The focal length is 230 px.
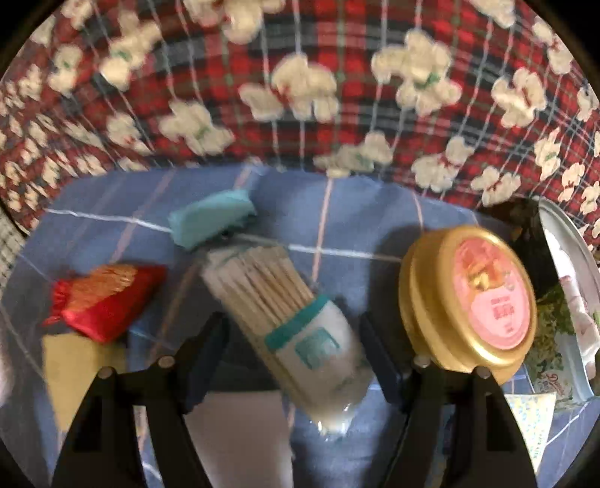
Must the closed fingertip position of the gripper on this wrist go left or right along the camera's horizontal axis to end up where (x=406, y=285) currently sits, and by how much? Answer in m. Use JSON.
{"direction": "right", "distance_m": 0.064}

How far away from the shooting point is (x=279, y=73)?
131 mm

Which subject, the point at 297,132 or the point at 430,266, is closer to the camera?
the point at 430,266

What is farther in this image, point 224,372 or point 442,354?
point 224,372

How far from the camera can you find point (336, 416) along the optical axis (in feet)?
0.271

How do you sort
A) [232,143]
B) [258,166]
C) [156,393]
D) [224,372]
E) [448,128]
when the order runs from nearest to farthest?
[156,393], [224,372], [448,128], [232,143], [258,166]

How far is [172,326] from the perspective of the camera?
0.133m

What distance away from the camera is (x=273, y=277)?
112mm

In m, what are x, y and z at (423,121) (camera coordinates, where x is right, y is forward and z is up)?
(0.111, 0.147, 0.115)

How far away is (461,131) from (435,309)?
0.546 ft

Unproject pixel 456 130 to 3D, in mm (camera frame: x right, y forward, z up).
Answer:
(147, 143, 113)

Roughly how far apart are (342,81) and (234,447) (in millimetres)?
231

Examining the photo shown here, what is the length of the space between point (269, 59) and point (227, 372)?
21.4 cm

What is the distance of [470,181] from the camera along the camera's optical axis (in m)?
0.189

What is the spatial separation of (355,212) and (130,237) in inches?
8.21

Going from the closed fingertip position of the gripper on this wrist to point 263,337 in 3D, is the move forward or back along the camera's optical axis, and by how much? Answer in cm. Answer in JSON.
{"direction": "back", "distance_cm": 3.2}

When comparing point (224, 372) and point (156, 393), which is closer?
point (156, 393)

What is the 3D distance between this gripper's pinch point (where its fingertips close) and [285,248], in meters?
0.060

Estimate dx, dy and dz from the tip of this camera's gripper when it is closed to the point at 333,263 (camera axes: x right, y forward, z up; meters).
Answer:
(0.028, 0.035, 0.032)

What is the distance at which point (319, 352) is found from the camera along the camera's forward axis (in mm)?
94

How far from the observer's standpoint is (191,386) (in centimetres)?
6.4

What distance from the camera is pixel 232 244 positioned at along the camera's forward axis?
0.172 meters

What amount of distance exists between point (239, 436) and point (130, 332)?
109 mm

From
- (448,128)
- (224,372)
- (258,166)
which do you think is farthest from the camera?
(258,166)

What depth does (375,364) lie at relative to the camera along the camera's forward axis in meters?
0.086

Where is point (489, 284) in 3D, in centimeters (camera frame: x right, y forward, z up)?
(11.6, 9.8, -1.6)

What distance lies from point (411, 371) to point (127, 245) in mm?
228
